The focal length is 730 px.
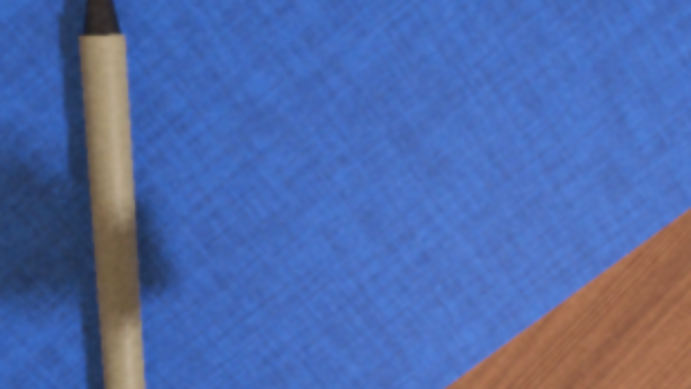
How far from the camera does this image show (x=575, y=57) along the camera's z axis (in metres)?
0.179

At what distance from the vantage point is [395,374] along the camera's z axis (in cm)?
18.6

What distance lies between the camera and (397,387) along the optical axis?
7.35 inches

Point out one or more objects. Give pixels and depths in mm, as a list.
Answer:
- pen (115, 257): 151 mm

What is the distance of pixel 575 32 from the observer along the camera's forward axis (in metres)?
0.178

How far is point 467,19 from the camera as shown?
17.0 centimetres

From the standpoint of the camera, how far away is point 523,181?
0.599 ft
